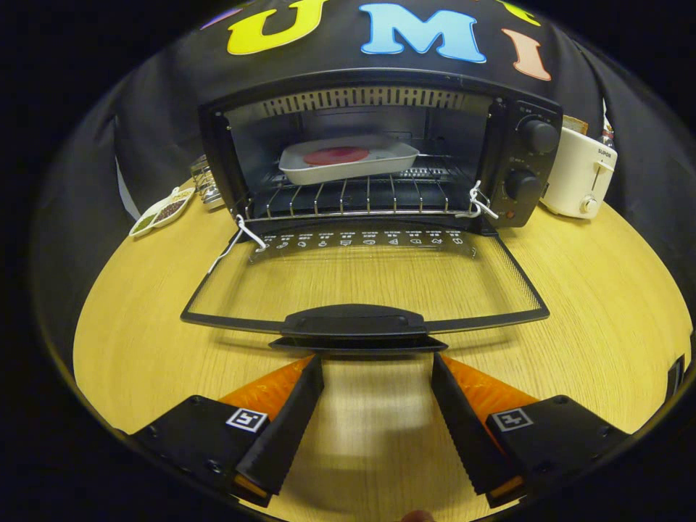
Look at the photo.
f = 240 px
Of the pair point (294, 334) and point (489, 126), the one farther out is point (489, 126).
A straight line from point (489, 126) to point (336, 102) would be 0.161 metres long.
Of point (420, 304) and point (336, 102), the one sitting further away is point (336, 102).
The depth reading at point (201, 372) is 0.151 metres.
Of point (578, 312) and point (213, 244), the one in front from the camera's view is point (578, 312).
